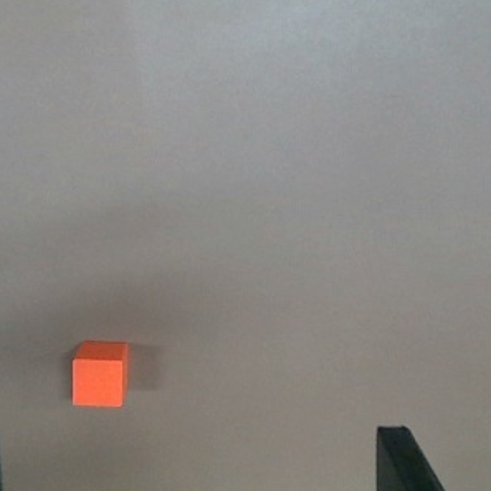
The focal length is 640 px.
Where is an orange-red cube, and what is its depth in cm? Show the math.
Position in the image: (100, 364)
Edge pixels: (100, 343), (100, 405)
Apparent span = 405 − 343 = 62 px
Physical span ≈ 6.3 cm
Depth = focal length × physical span ÷ apparent span = 640 × 6.3 ÷ 62 = 65.0 cm
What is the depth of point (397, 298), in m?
0.685
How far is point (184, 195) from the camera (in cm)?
65.9
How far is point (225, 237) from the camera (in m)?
0.668
